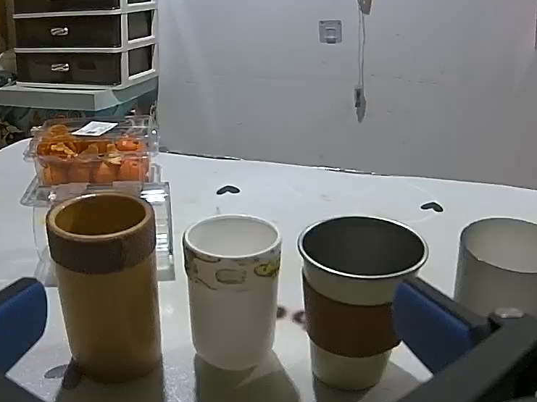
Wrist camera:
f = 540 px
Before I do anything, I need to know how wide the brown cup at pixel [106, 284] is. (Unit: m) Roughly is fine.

~0.07 m

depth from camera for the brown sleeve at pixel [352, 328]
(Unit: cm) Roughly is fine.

~32 cm

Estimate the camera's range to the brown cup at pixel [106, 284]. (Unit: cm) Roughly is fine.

~32 cm

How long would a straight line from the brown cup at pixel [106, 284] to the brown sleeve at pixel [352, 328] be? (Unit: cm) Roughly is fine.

~16 cm

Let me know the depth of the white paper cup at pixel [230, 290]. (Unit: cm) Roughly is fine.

~33 cm

